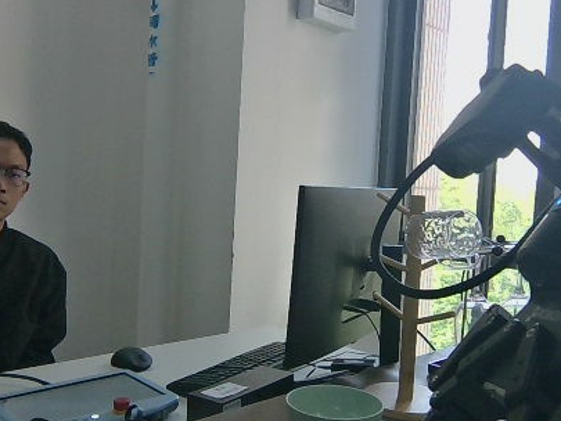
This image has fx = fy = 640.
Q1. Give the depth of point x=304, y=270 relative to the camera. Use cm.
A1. 111.0 centimeters

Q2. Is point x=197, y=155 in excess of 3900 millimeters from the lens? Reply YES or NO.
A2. NO

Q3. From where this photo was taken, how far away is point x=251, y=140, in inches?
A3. 104.9 inches

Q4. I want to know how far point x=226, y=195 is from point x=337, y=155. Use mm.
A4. 707 millimeters

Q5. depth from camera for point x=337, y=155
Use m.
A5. 3.104 meters

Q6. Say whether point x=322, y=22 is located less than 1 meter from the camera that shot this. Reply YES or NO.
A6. NO

